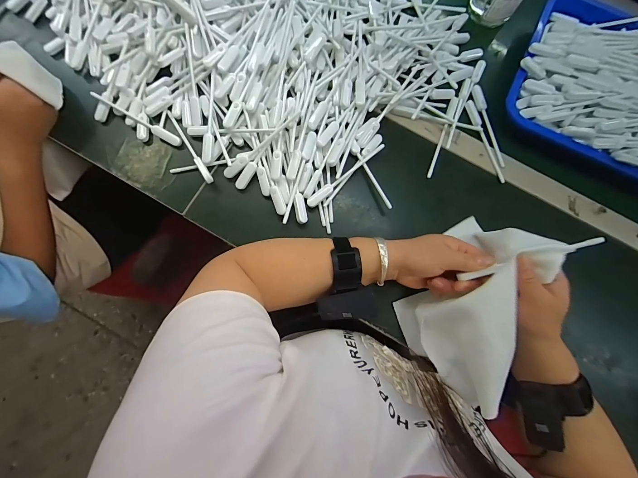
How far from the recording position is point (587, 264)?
1.385ft

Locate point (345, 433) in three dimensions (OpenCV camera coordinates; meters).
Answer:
(0.019, 0.142, 0.202)

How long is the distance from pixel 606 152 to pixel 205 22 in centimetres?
62.3

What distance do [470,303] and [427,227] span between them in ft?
0.462

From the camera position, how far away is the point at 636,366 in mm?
391

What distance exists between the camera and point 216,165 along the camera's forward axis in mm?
420

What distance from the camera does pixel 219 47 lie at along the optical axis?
0.407 metres

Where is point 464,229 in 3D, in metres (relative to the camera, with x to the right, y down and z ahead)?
(0.213, -0.014, 0.407)

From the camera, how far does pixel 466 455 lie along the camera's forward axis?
0.816 feet

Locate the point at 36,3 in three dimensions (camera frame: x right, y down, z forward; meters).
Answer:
(-0.457, -0.382, 0.450)

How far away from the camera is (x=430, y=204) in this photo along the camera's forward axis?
427mm

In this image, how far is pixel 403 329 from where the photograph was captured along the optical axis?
1.271ft

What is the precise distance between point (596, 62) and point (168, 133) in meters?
0.641

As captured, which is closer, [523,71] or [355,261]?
[355,261]

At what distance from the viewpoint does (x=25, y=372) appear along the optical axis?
1.102m

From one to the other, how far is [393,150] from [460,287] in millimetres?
221

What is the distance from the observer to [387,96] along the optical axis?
0.428 meters

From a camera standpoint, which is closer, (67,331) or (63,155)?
(63,155)

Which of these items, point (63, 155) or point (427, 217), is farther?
point (63, 155)

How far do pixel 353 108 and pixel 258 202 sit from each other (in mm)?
202

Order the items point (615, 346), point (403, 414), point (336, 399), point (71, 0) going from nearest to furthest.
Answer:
point (336, 399)
point (403, 414)
point (615, 346)
point (71, 0)

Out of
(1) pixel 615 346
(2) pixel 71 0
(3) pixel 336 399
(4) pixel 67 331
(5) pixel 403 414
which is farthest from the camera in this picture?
(4) pixel 67 331

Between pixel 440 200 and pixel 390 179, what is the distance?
0.085m
